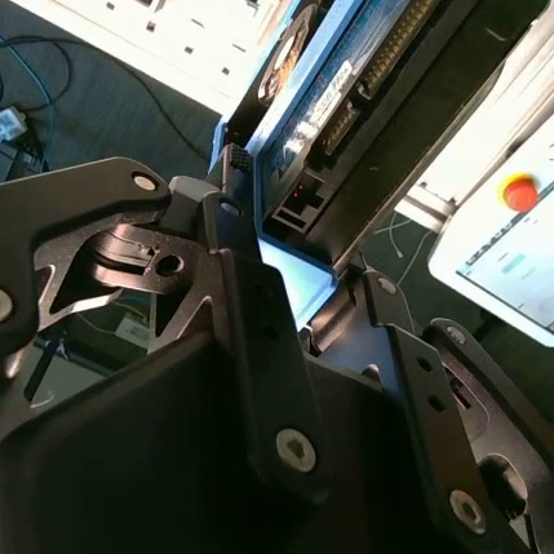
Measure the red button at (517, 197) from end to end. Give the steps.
Actual size ≈ 3.2 cm
Endpoints: (505, 203), (536, 188)
Apparent size = √((536 − 505)² + (203 − 188)²) = 34 px
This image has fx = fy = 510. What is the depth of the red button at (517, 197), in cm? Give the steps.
Distance from the camera = focal length × actual size ÷ apparent size = 510 × 3.2 ÷ 34 = 48.0 cm
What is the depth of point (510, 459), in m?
0.10
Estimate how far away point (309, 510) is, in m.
0.06
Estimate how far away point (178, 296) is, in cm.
11.5
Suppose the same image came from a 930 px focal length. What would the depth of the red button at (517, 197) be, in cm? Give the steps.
Distance from the camera = focal length × actual size ÷ apparent size = 930 × 3.2 ÷ 34 = 87.5 cm
